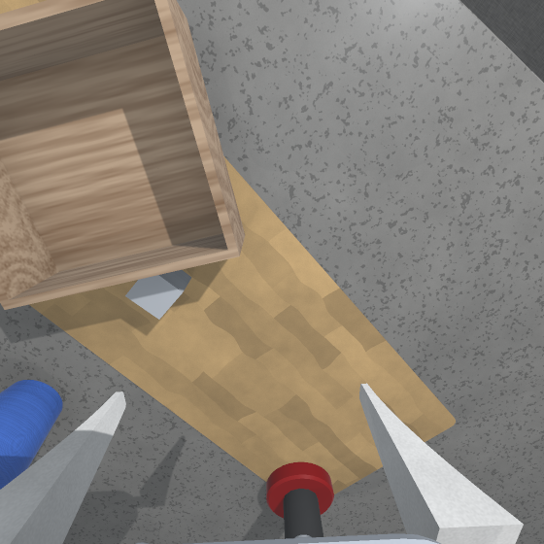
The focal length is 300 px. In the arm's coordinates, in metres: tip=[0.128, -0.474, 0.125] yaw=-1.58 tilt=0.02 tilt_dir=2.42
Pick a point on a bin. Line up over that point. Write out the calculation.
Bin: pixel (106, 150)
Going straight down, the gripper lands at: (255, 260)
Gap right in the image ~ -0.124 m
Gap up in the image ~ 0.102 m
Image right, in the arm's axes = (cos(yaw), sin(yaw)) = (cos(-1.58), sin(-1.58)) = (-0.009, -1.000)
Image up, in the arm's axes = (-sin(yaw), cos(yaw)) = (1.000, -0.009)
Move = gap right * image right + gap up * image up = -0.124 * (-0.009, -1.000) + 0.102 * (1.000, -0.009) = (0.103, 0.123) m
New position = tip + move = (0.128, -0.474) + (0.103, 0.123) = (0.231, -0.351) m
Distance to move = sqrt(0.103**2 + 0.123**2) = 0.160 m
Lined up to begin with (within 0.02 m)? 0.160 >= 0.02, so no
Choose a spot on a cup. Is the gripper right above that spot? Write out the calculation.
Cup: pixel (24, 425)
Going straight down, the gripper lands at: (255, 260)
Gap right in the image ~ -0.233 m
Gap up in the image ~ -0.152 m
Image right, in the arm's axes = (cos(yaw), sin(yaw)) = (cos(-1.58), sin(-1.58)) = (-0.009, -1.000)
Image up, in the arm's axes = (-sin(yaw), cos(yaw)) = (1.000, -0.009)
Move = gap right * image right + gap up * image up = -0.233 * (-0.009, -1.000) + (-0.152) * (1.000, -0.009) = (-0.150, 0.234) m
New position = tip + move = (0.128, -0.474) + (-0.150, 0.234) = (-0.022, -0.240) m
Distance to move = sqrt((-0.150)**2 + 0.234**2) = 0.278 m
Lined up (within 0.02 m)? 0.278 >= 0.02, so no
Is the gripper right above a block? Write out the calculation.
Block: pixel (158, 291)
Going straight down, the gripper lands at: (255, 260)
Gap right in the image ~ -0.086 m
Gap up in the image ~ -0.017 m
Image right, in the arm's axes = (cos(yaw), sin(yaw)) = (cos(-1.58), sin(-1.58)) = (-0.009, -1.000)
Image up, in the arm's axes = (-sin(yaw), cos(yaw)) = (1.000, -0.009)
Move = gap right * image right + gap up * image up = -0.086 * (-0.009, -1.000) + (-0.017) * (1.000, -0.009) = (-0.016, 0.086) m
New position = tip + move = (0.128, -0.474) + (-0.016, 0.086) = (0.112, -0.388) m
Distance to move = sqrt((-0.016)**2 + 0.086**2) = 0.087 m
Lined up (within 0.02 m)? 0.087 >= 0.02, so no
